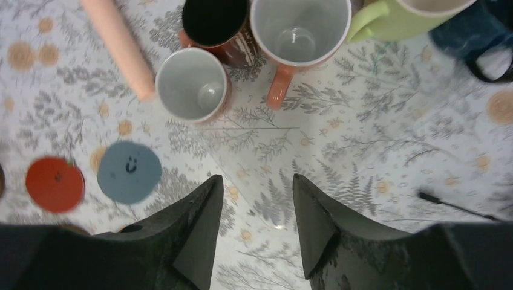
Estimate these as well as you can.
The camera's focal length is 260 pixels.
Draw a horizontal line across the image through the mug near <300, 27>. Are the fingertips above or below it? below
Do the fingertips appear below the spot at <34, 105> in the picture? yes
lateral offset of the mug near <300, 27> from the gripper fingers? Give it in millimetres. right by 49 mm
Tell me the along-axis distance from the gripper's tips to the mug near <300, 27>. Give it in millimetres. ~221 mm
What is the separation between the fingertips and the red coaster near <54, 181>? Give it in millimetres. ~347 mm
